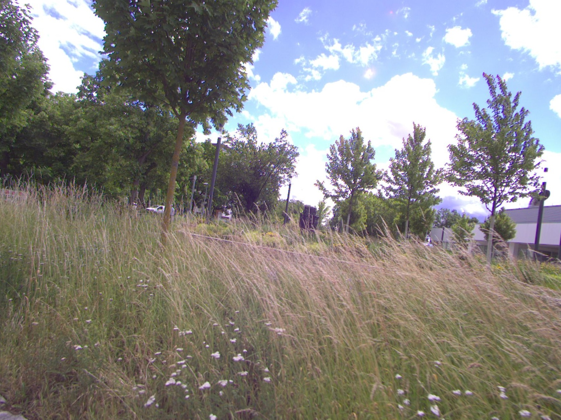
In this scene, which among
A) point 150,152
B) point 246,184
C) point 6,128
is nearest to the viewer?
point 6,128

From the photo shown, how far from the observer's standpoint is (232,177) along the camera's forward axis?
34.9m

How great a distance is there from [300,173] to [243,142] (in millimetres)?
7168

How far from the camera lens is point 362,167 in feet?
61.9

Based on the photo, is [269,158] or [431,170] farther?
[269,158]

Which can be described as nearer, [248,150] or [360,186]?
[360,186]

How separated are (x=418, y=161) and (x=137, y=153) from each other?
16.1 m

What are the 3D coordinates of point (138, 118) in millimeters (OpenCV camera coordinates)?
(-8151, -5084, 20330)

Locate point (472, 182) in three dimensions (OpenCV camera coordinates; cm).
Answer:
(701, -97, 1241)

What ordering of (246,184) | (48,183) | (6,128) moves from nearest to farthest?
(6,128) < (48,183) < (246,184)

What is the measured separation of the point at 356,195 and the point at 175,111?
44.1ft

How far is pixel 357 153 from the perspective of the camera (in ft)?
59.5

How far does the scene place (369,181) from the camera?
703 inches

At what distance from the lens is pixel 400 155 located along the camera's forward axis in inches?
709

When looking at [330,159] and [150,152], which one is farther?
[150,152]

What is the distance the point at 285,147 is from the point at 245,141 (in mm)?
4280

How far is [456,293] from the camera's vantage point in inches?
138

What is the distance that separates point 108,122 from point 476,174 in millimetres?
18021

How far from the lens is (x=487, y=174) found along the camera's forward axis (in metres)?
10.5

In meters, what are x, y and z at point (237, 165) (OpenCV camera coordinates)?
(-4.08, -4.14, 33.75)

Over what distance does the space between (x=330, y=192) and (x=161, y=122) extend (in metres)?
11.8

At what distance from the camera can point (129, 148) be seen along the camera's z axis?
818 inches

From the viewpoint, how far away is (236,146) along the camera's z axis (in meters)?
35.9
